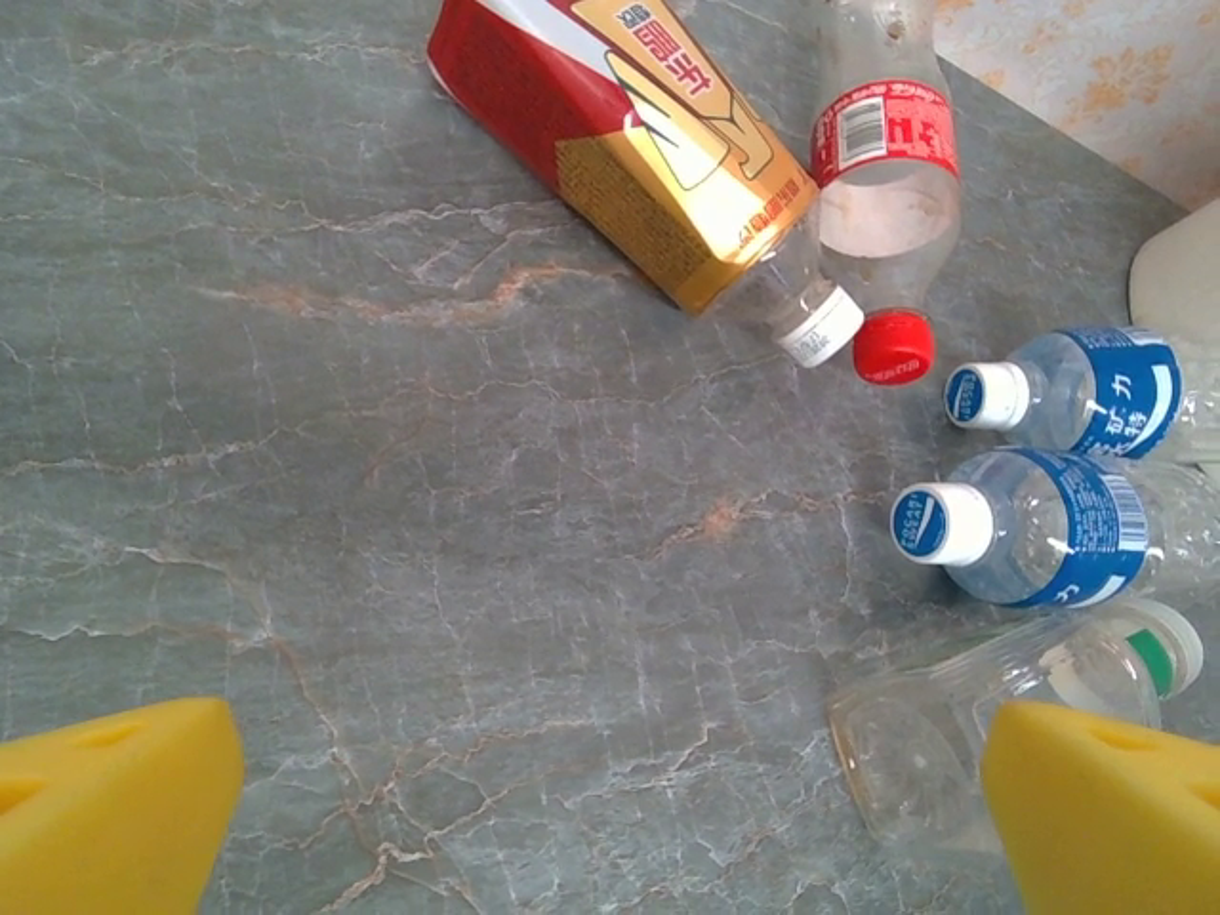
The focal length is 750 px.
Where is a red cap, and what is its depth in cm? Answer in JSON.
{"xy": [896, 344], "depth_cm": 28.7}
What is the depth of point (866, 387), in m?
0.34
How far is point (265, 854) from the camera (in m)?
0.18
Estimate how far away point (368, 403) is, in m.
0.23
